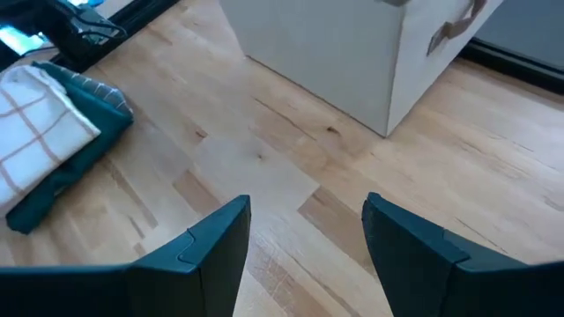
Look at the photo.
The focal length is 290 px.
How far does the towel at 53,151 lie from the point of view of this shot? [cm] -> approximately 39.2 centimeters
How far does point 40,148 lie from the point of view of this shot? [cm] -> approximately 39.5 centimeters
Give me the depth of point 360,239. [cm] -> approximately 31.3 centimeters
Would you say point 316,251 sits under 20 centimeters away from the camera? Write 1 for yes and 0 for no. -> 0
